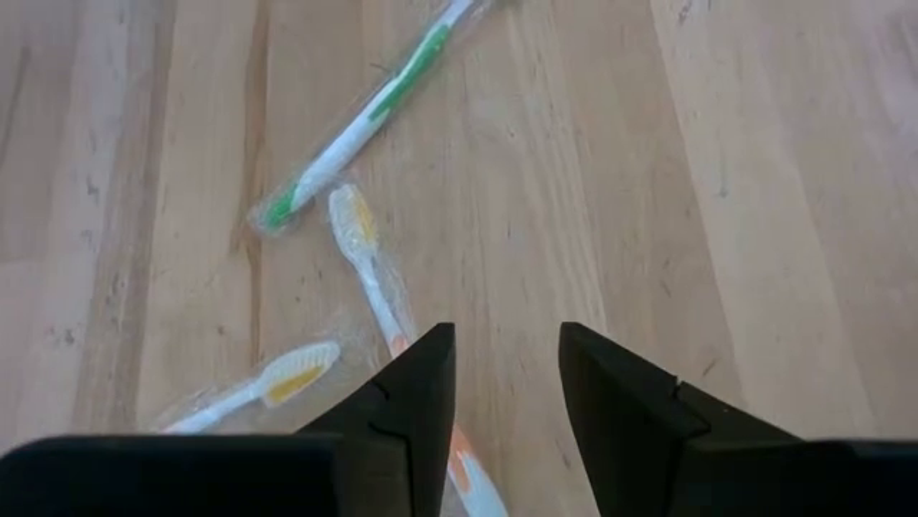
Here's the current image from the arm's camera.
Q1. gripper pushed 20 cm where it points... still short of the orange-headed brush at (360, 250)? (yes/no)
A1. No.

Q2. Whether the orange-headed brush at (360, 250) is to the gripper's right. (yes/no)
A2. No.

